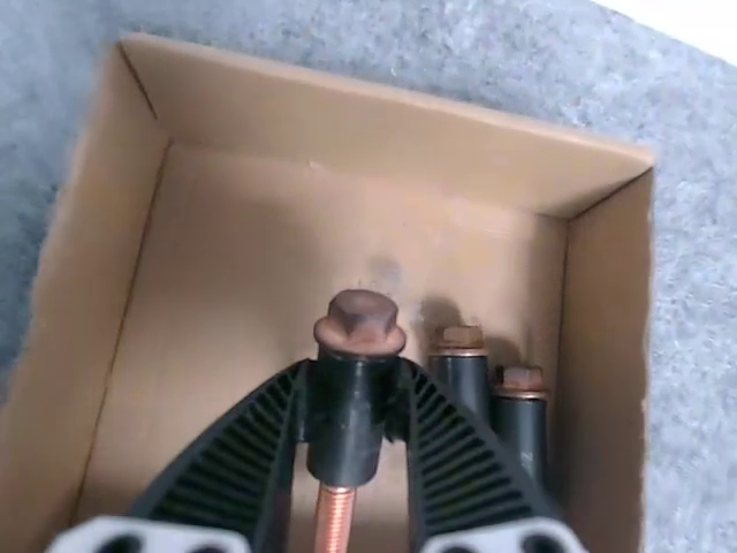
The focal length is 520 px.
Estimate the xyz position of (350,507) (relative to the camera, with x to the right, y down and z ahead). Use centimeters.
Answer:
(-0.8, 5.7, 12.8)

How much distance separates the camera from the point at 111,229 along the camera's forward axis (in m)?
0.15

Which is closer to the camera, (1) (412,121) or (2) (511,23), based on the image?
(1) (412,121)

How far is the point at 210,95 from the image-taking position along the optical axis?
0.16 meters

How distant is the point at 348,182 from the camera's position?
0.19 m

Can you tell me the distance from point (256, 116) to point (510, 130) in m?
0.08

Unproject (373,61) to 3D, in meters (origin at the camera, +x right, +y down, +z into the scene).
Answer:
(-0.004, -0.086, 0.207)

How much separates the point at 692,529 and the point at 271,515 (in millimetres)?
177

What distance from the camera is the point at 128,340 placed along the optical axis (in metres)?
0.17

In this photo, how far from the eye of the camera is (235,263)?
18.2 centimetres

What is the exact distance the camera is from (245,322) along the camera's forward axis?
7.01 inches

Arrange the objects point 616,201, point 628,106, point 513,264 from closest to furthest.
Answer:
point 616,201, point 513,264, point 628,106

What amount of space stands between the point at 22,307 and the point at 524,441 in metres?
0.17

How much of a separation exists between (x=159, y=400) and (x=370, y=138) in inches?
4.30

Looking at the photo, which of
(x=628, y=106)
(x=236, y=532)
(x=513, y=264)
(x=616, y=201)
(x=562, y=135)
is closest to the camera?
(x=236, y=532)

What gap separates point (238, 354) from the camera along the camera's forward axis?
6.91 inches

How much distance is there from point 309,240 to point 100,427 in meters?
0.09

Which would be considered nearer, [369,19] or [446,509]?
[446,509]

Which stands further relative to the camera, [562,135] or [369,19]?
[369,19]

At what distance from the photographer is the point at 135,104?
6.16 inches

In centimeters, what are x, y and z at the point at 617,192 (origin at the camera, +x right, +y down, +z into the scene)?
(7.9, -2.8, 17.5)

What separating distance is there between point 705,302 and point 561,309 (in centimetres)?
6.1

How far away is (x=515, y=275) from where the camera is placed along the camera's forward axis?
195 millimetres
